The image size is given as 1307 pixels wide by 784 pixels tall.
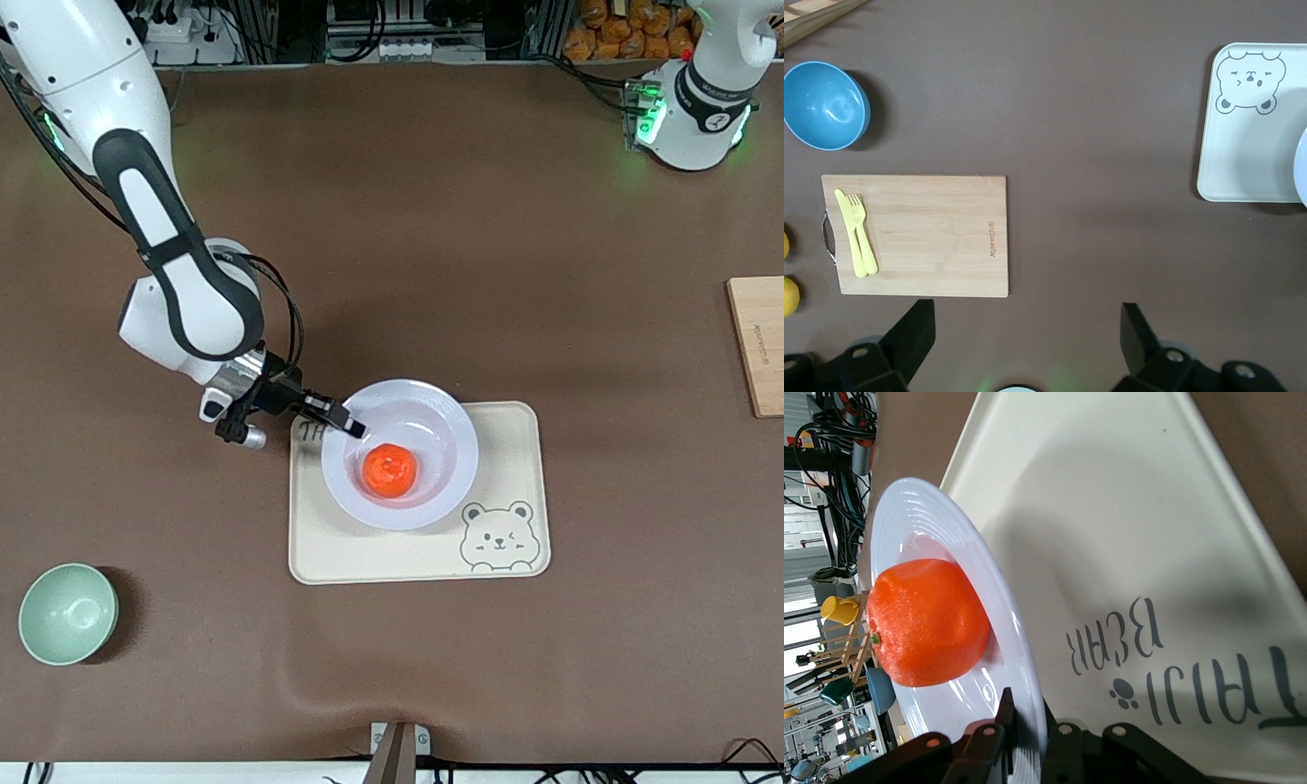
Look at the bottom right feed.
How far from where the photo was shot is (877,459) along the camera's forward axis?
1.834ft

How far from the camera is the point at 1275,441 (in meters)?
0.11

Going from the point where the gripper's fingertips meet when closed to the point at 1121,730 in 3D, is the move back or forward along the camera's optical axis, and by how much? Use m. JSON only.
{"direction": "back", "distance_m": 0.049}

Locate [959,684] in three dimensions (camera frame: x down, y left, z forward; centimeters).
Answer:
(7.2, 6.7, 23.9)

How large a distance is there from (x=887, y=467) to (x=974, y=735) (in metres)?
0.53

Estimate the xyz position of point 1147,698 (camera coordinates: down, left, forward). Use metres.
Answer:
(0.061, -0.055, 0.175)

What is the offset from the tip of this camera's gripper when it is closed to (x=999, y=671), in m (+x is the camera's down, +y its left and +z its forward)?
(-0.011, 0.018, 0.024)

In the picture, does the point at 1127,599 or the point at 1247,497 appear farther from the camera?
the point at 1127,599

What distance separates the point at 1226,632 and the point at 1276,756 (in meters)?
0.05

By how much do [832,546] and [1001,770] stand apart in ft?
4.13

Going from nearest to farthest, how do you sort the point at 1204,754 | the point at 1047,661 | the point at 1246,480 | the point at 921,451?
the point at 1246,480
the point at 1204,754
the point at 1047,661
the point at 921,451

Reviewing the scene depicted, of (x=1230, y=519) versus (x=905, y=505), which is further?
(x=905, y=505)

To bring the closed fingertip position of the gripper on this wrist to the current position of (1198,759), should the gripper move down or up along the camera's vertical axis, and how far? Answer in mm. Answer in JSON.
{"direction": "down", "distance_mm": 26}

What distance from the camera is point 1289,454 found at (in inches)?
4.24

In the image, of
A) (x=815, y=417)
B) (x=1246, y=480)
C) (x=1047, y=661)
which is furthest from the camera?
(x=815, y=417)

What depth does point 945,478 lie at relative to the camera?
12.00 inches

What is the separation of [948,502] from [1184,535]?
103 millimetres

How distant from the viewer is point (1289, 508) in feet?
0.36

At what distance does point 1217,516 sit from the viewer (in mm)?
128

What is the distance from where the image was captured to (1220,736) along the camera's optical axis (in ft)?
0.47

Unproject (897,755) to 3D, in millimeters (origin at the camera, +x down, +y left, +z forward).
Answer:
(54, 49, 102)

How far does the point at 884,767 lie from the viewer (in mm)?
96

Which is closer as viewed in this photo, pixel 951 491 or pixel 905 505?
pixel 905 505

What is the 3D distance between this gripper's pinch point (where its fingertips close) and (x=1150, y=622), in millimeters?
77

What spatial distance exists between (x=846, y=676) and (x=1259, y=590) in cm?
115.1

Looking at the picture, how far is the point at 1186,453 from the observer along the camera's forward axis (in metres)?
0.13

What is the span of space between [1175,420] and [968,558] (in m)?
0.11
